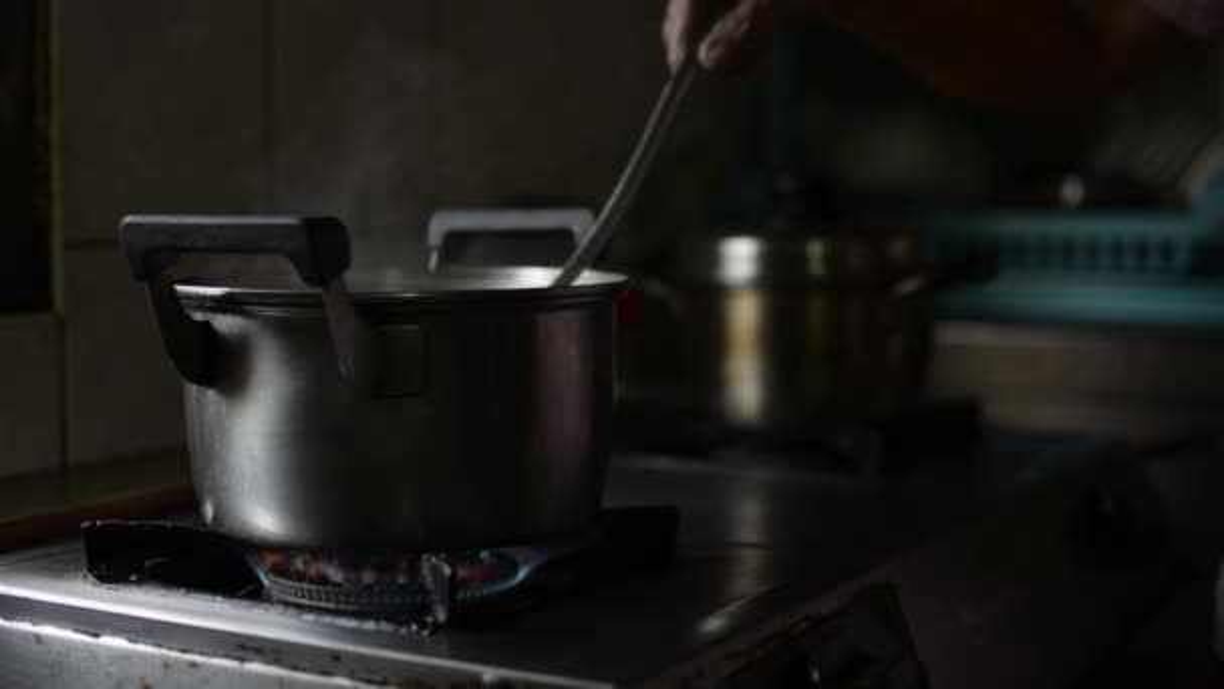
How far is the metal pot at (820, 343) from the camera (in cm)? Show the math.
Opposite edges: (671, 307), (932, 307)
Real size ~ 22.3 cm
Apparent size = 932 - 671 = 261 px
Focal length ~ 1580 px
Distance from the camera = focal length * real size / apparent size = 1580 * 22.3 / 261 = 135.0 cm
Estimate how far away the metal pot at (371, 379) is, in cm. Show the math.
Opposite edges: (129, 269), (625, 278)
Real size ~ 25.3 cm
Apparent size = sqrt((625 - 129)**2 + (278 - 269)**2) = 496 px
Distance from the camera = focal length * real size / apparent size = 1580 * 25.3 / 496 = 80.6 cm
